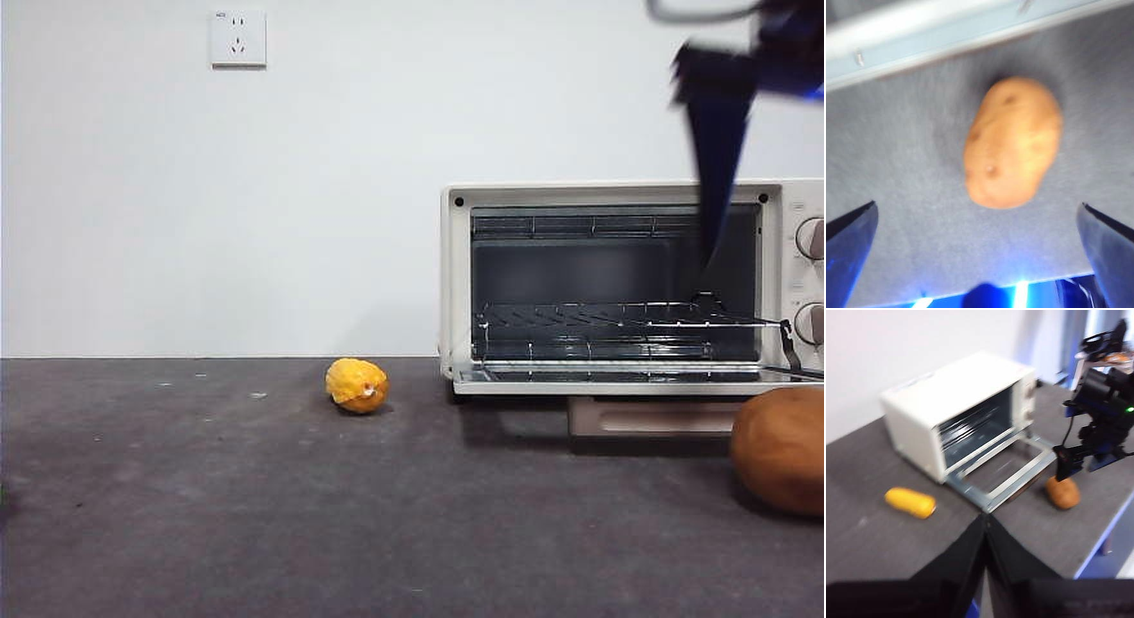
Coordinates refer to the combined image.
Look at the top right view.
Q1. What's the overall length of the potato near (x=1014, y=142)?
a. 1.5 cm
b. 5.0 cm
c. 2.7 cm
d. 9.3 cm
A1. d

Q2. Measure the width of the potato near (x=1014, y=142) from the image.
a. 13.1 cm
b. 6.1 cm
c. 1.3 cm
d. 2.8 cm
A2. b

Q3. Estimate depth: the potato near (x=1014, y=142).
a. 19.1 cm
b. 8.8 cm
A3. a

